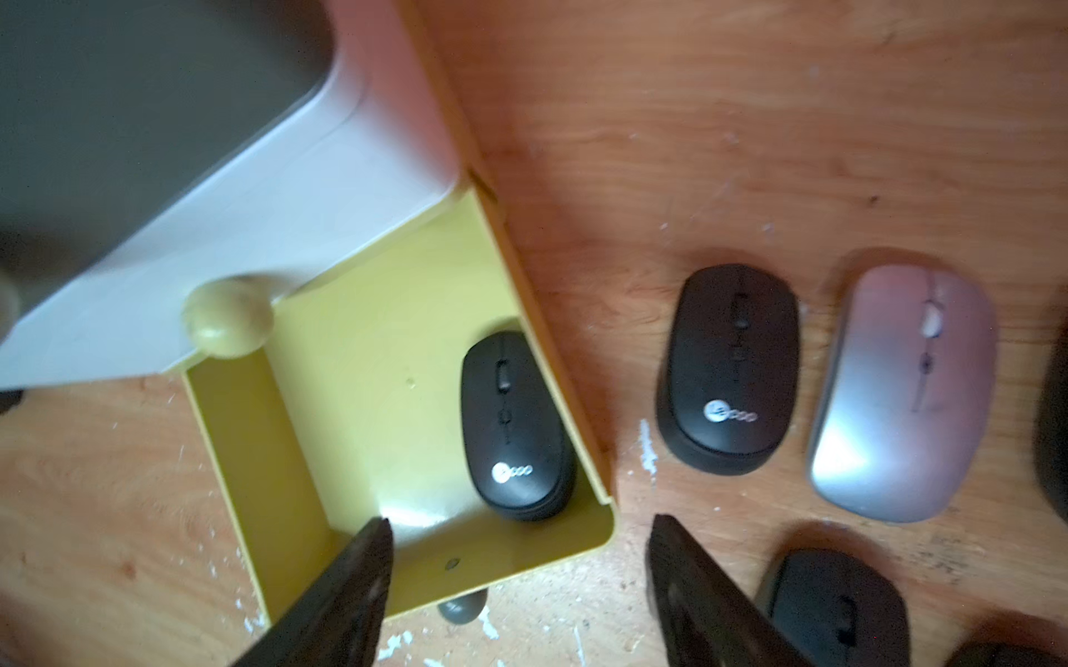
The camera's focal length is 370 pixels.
What's the overall length of the black mouse at pixel [729, 369] (inches)? 3.8 inches
distance from camera to the pink-silver mouse at pixel [905, 393] (inches)? 6.4 inches
